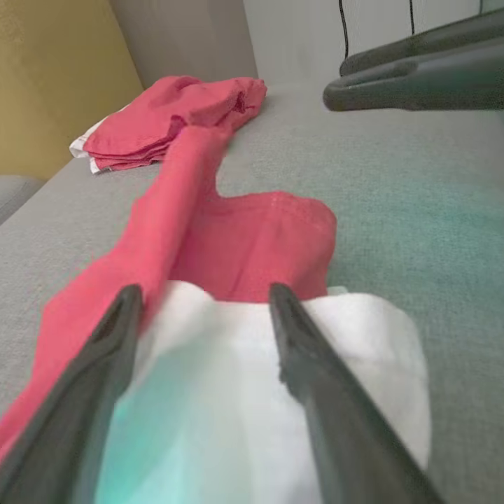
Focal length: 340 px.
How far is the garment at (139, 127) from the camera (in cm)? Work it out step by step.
Real size ≈ 21.0 cm
Edge pixels: (73, 154), (259, 79)
Size in the image = √((259 - 73)² + (154 - 79)²) = 201 px
Distance = focal length × real size / size in the image = 340 × 21.0 / 201 = 35.5 cm
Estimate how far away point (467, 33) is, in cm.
13.1
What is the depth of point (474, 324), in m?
0.14
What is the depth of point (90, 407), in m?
0.07
